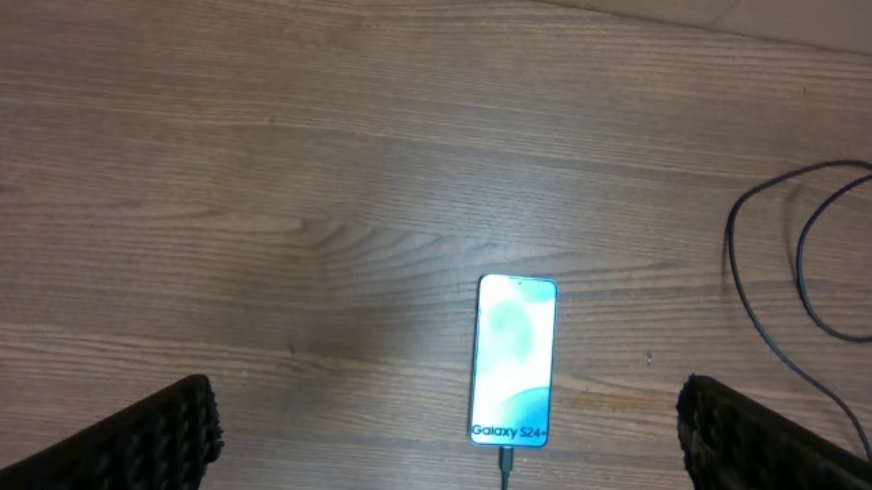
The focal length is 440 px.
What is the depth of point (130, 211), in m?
0.400
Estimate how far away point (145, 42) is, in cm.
41.3
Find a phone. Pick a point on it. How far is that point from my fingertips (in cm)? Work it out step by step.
Where the fingertips would meet: at (433, 402), depth ≈ 9.5 cm
Phone: at (510, 399), depth ≈ 41.5 cm
Ahead = object depth - fingertip depth = 41.5 - 9.5 = 32.0 cm
Right of the fingertips ≈ 6.9 cm
Down from the fingertips ≈ 11.0 cm
Distance = √(ahead² + right² + down²) = √(32.0² + 6.9² + 11.0²) = 34.5 cm
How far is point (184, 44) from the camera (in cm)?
41.7
